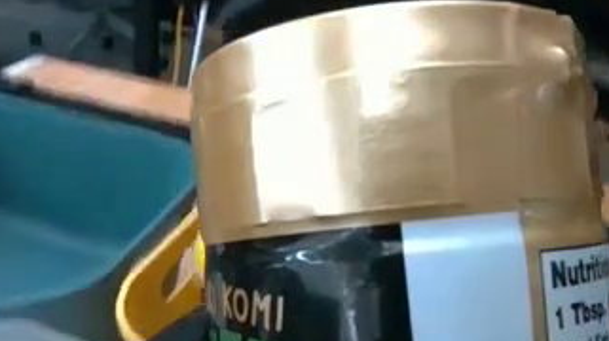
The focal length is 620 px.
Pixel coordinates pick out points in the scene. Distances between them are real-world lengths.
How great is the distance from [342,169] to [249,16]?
10.7 centimetres

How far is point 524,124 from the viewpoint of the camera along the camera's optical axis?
0.071m

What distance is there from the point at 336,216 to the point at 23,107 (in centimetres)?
34.4

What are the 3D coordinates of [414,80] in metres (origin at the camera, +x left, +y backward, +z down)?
(-0.013, -0.070, -0.010)

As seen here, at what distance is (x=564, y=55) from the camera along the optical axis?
78mm

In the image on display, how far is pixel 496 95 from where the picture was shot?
0.071 meters

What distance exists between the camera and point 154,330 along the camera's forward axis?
0.804ft

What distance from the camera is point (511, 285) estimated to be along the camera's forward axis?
0.067 metres

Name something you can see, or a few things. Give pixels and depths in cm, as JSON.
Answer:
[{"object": "gold lid", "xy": [384, 105], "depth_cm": 7.0}, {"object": "spice jar", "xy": [384, 258], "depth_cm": 6.7}]

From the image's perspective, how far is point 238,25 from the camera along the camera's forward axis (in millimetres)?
168

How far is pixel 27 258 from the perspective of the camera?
0.368 m

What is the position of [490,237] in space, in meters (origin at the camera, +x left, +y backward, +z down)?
(-0.021, -0.067, 0.008)

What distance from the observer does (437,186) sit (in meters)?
0.068

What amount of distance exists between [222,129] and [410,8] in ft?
0.090

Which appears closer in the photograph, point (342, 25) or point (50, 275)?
point (342, 25)

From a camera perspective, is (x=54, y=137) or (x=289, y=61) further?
(x=54, y=137)

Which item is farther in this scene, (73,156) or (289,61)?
(73,156)

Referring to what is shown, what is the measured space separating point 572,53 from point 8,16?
11.981ft
